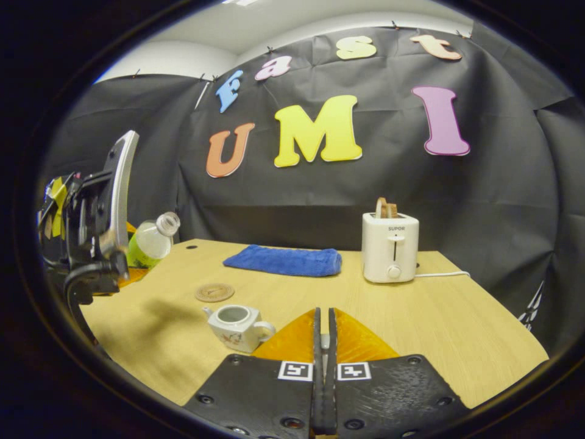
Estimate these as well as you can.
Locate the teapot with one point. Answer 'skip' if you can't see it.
(237,326)
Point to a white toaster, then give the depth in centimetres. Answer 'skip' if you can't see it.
(389,256), 36.8 centimetres
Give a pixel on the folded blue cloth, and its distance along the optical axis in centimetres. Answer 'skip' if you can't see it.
(283,261), 55.8 centimetres
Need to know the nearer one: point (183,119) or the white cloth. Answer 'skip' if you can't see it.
skip
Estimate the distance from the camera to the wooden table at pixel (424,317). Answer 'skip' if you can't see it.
22.2 centimetres
